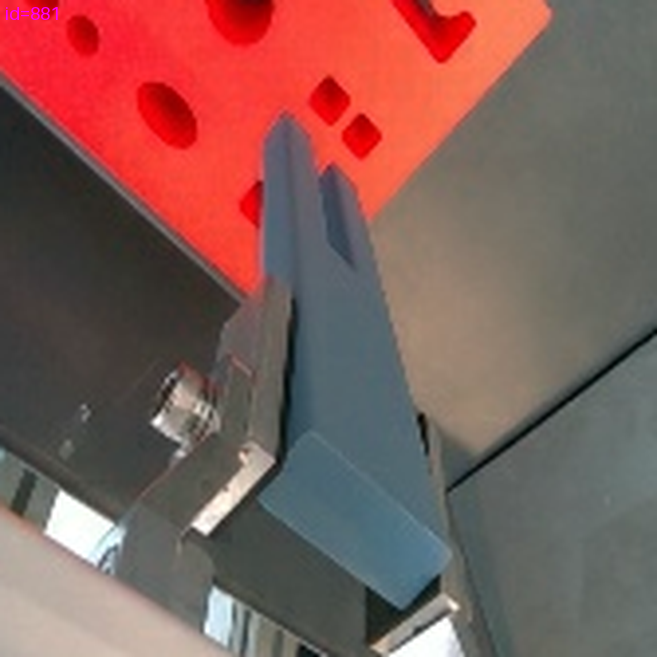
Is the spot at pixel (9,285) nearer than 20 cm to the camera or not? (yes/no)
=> no
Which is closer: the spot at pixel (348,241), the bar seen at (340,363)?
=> The bar seen at (340,363).
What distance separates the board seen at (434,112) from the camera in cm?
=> Approximately 33.8 cm.
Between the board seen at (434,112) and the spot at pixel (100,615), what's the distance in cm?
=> Just about 30.1 cm.
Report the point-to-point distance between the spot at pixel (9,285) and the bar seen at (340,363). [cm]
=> It comes to 29.9 cm.
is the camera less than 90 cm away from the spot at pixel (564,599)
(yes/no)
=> yes
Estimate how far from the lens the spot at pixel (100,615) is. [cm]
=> It's about 7.4 cm away.
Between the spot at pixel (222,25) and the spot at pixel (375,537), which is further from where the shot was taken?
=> The spot at pixel (222,25), by depth.
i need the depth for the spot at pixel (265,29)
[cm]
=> Maybe 32.5 cm.
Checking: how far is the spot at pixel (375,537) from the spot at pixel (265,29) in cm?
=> Around 25.8 cm, point to point.
